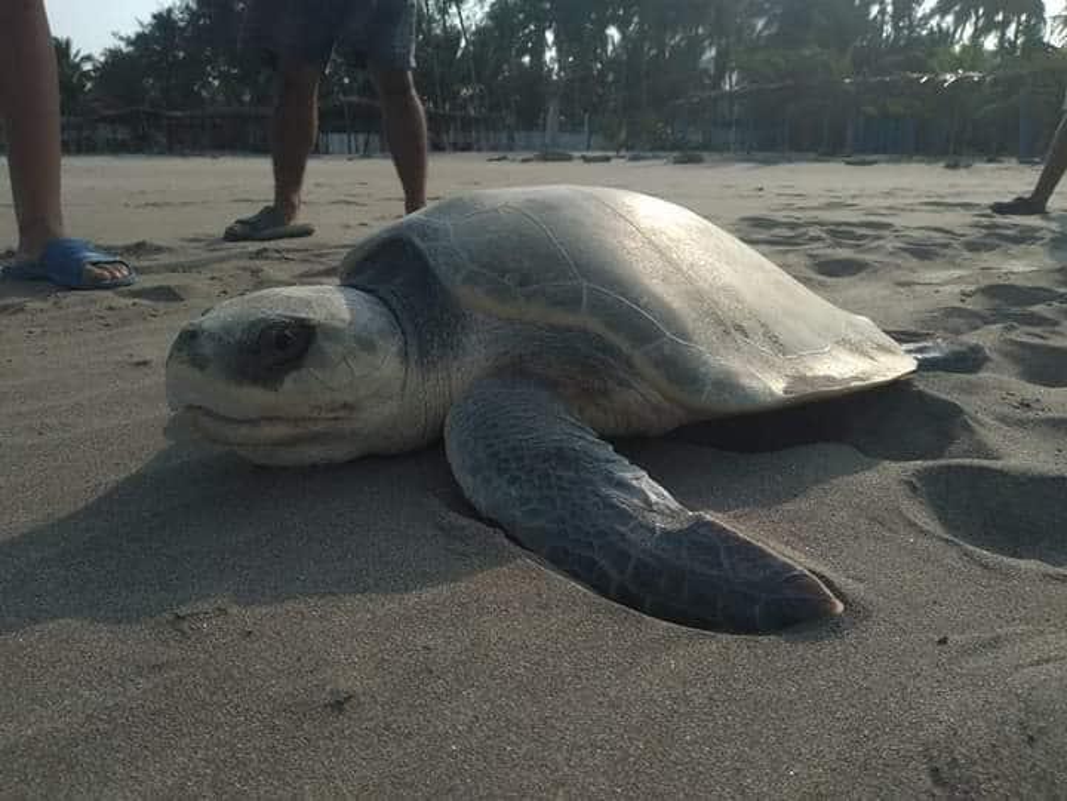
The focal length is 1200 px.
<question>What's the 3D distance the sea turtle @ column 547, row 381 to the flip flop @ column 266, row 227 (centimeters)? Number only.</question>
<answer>146.0</answer>
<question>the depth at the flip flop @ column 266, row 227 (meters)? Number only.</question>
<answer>2.548</answer>
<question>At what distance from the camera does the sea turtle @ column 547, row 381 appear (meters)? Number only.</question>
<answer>1.256</answer>
